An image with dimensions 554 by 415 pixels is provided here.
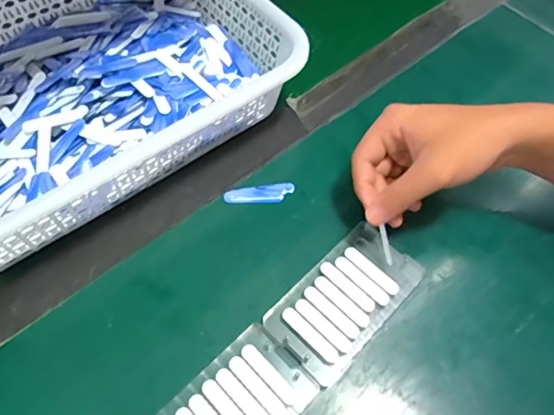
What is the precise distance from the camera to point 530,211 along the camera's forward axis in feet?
1.430

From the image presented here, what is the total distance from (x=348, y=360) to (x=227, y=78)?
0.285 meters

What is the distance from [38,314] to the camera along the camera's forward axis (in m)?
0.360

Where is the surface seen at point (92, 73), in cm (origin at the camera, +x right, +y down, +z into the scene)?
(-17.0, -12.5, 43.7)

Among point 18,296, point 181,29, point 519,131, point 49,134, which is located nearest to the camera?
point 519,131

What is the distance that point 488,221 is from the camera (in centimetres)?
40.2

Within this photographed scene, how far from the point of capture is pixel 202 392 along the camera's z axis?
0.322m

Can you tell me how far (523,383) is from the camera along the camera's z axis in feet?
1.108

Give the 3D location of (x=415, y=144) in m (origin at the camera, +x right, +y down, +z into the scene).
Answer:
(0.103, -0.047, 0.343)

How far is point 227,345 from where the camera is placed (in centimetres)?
35.1

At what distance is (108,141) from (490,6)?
1.527ft

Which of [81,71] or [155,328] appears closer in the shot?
[155,328]

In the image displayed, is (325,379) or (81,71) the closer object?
(325,379)

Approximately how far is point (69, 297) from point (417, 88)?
0.400m

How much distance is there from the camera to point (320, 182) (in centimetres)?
42.2

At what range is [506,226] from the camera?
1.313 ft

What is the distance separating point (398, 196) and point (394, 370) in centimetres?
12.8

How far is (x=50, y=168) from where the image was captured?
0.411 metres

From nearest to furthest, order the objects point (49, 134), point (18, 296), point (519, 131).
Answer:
1. point (519, 131)
2. point (18, 296)
3. point (49, 134)

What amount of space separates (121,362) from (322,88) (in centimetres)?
32.3

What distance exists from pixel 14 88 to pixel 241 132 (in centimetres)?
21.4

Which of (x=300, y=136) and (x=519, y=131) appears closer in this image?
(x=519, y=131)

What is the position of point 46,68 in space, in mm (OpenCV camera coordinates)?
(-216, -131, 444)
